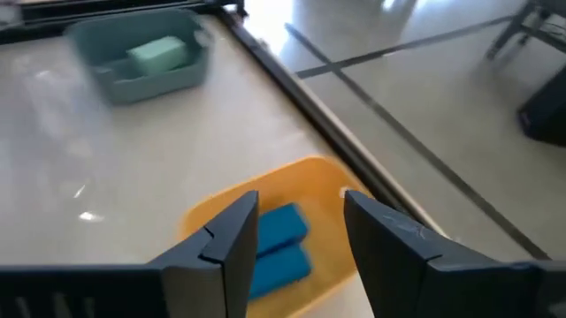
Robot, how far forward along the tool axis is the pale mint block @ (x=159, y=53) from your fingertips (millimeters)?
295 millimeters
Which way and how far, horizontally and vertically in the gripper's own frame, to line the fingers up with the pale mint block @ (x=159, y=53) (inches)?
left by 6.6 inches / up by 2.0 inches
